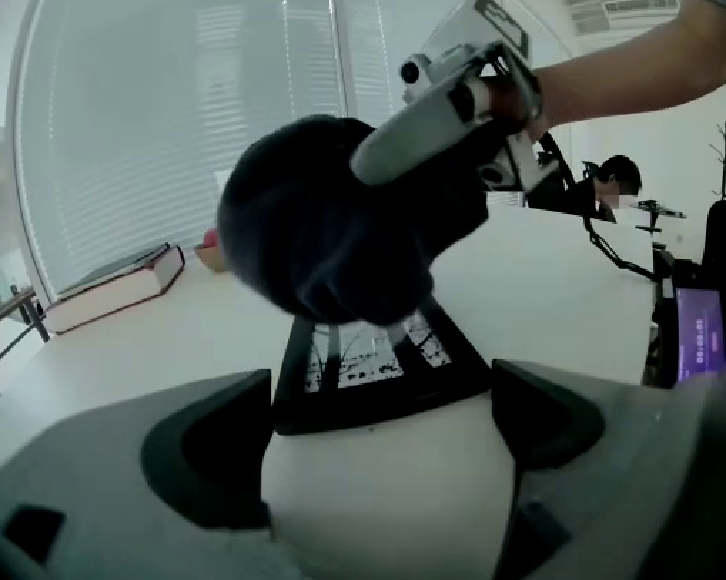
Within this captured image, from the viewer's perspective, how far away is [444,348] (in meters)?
0.128

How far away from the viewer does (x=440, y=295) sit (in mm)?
197

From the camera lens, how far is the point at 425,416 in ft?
0.329

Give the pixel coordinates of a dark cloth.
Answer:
(323,234)

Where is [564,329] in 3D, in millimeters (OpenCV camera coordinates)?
(151, 34, 125)

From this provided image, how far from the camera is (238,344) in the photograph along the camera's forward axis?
0.173 metres

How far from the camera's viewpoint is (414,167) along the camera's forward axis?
0.364ft

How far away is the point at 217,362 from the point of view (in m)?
0.155

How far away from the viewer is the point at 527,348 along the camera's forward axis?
0.122 meters

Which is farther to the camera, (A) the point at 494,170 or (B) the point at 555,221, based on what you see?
(B) the point at 555,221

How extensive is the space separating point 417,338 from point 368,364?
37 millimetres

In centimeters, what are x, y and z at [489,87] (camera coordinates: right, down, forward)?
(8.9, -14.2, 9.9)

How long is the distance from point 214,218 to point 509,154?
2.085 feet

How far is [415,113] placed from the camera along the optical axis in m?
0.097

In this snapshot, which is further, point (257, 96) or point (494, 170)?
point (257, 96)

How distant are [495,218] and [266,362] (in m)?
0.528

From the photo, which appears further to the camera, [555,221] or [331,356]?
[555,221]

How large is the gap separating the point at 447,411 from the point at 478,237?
319mm
